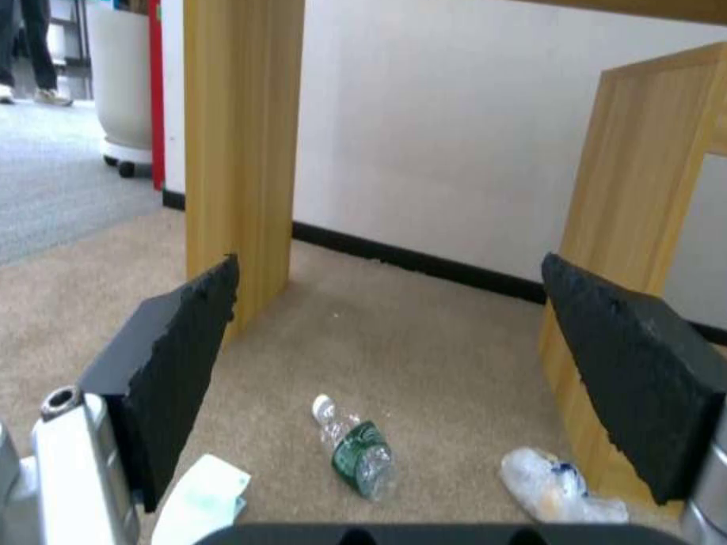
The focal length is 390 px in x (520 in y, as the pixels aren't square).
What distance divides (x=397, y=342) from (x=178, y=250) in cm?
65.8

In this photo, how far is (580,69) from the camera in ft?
3.226

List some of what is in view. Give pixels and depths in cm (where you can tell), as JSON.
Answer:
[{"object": "small bottle", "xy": [354, 455], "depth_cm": 50.5}, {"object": "crumpled clear bag", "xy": [555, 486]}]

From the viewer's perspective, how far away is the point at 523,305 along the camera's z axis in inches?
43.42

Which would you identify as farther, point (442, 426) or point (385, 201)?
point (385, 201)

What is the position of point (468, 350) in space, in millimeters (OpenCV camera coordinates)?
(233, 131, 855)

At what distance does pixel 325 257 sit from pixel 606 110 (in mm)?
766

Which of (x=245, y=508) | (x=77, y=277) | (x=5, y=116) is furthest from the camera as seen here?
(x=5, y=116)

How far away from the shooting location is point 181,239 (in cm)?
114.8

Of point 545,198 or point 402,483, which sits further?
point 545,198

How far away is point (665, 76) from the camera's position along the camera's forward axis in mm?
527

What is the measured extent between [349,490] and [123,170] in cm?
155.5

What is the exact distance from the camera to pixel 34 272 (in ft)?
2.797

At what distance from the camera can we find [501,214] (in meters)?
1.106

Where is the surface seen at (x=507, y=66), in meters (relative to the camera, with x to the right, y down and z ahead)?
(0.381, -0.411, 1.022)

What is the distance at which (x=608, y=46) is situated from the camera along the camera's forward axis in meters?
0.958

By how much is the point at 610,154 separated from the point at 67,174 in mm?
1804

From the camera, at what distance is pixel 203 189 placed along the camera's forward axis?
0.595 meters
